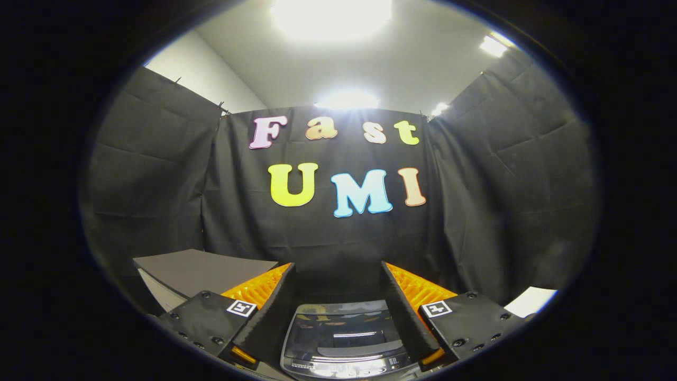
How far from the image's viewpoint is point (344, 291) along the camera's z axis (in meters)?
0.899

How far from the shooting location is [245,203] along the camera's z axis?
938 mm

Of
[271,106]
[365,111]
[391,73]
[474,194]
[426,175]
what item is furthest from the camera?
[271,106]

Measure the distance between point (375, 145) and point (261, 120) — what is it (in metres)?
0.889

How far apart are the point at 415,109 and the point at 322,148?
2.767 meters

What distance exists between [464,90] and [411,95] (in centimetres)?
193.7

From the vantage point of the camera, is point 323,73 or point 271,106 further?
point 271,106

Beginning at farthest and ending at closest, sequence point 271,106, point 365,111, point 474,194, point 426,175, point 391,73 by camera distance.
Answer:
point 271,106 > point 391,73 > point 365,111 > point 426,175 > point 474,194

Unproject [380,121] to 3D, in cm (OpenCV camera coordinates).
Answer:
(30.0, -70.0, 125.0)

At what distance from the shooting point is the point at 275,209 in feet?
3.199

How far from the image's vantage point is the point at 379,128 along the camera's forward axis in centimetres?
121.2

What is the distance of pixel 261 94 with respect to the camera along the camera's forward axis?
6.828ft

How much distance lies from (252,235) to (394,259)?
87.1 cm

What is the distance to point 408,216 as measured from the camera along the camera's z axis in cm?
103.3

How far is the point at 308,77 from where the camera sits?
1895 millimetres

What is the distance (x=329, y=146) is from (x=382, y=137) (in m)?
0.401

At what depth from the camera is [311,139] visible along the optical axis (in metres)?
1.126

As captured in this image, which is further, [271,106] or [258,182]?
[271,106]

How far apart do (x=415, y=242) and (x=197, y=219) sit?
1367 mm

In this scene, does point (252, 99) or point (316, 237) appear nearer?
point (316, 237)

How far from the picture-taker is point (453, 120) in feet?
3.283

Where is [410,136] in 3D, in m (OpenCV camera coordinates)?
(0.535, -0.560, 1.235)

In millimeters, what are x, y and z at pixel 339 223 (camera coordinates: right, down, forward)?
(-23, 165, 977)
